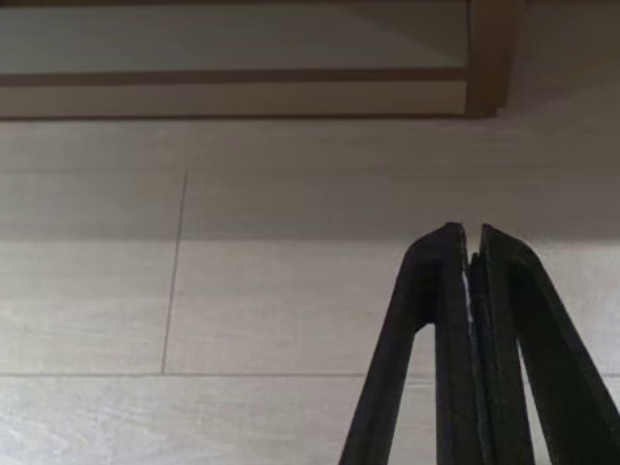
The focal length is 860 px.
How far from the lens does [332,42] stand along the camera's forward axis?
76.4cm

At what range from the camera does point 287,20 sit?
0.78 m

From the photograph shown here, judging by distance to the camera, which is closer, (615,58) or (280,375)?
(280,375)

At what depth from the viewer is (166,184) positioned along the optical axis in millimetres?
811

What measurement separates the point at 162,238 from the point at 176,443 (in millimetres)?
188

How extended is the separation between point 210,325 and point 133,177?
0.17m

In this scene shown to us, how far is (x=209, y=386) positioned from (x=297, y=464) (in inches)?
3.95

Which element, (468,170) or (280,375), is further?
(468,170)

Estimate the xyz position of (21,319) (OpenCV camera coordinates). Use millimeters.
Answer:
(-248, 77, 769)

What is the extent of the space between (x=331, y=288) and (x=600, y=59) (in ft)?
1.13

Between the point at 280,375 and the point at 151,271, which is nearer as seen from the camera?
the point at 280,375

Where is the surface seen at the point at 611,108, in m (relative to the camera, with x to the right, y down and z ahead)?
(0.285, -0.117, 0.790)

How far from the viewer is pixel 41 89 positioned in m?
0.81

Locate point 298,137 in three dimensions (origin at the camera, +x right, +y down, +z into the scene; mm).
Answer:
(-8, -89, 816)

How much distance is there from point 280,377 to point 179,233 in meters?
0.17

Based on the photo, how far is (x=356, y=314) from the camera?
73.3 centimetres

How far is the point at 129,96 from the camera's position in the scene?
805 mm

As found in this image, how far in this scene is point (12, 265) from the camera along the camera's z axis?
79.3cm

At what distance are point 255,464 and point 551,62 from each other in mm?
466

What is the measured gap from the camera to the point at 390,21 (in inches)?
30.16

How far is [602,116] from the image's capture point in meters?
0.79
